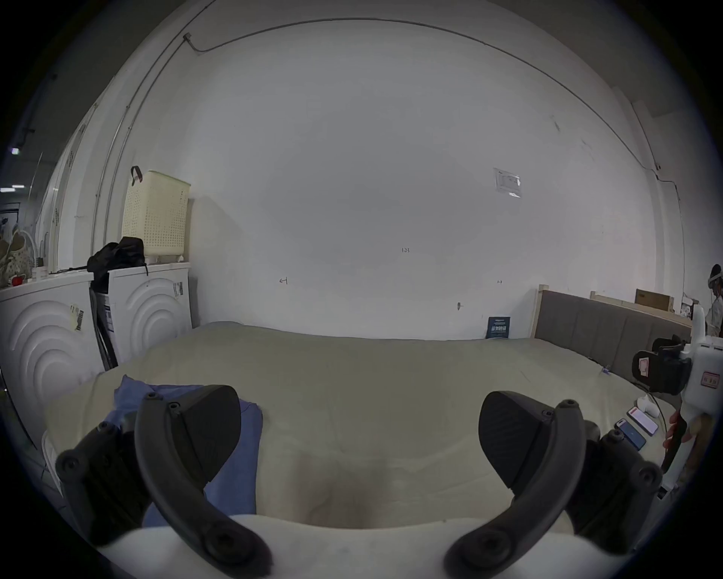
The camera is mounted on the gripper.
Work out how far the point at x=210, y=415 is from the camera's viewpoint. Depth: 5.6 cm.
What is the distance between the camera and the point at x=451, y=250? Estimated at 108.7 cm.
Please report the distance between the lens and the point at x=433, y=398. I'd estimate 54.9 cm.
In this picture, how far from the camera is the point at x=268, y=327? Roughly 111.8 cm from the viewpoint.
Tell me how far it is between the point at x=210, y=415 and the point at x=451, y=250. ~119.4 cm
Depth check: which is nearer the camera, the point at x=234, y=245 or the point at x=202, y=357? The closer one is the point at x=202, y=357.
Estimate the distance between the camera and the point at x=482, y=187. Its depth is about 103.9 cm.
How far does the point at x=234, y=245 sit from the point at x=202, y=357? Just about 68.9 cm.
